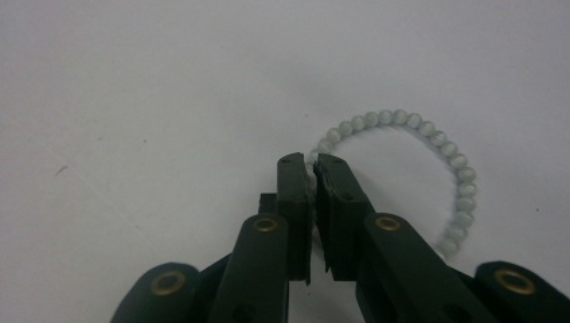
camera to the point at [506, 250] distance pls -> About 10.3 centimeters.
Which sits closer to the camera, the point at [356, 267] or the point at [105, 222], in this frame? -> The point at [356, 267].
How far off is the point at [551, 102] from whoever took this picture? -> About 12.2 centimeters.
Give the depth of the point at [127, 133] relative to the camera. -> About 12.2 centimeters.
